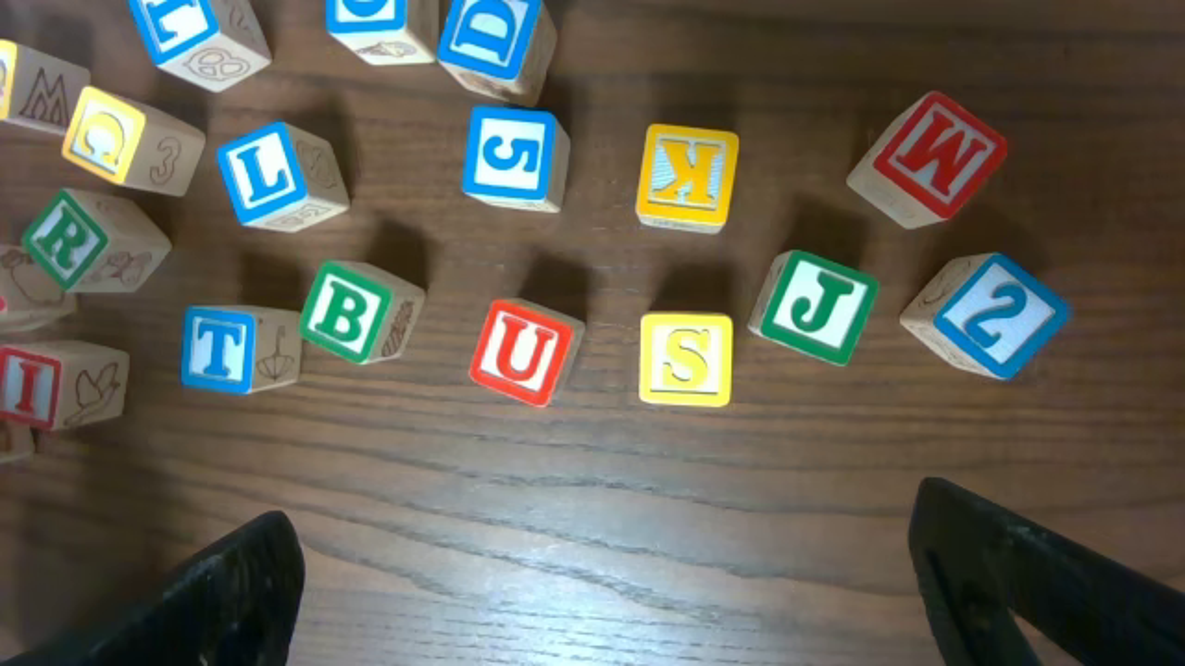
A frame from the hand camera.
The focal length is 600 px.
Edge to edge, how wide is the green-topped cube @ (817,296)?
33 millimetres.

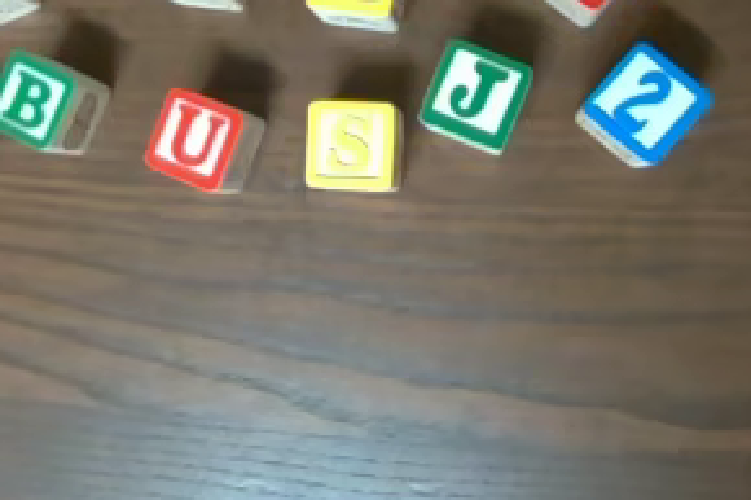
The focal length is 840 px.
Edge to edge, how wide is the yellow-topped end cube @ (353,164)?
31 millimetres.

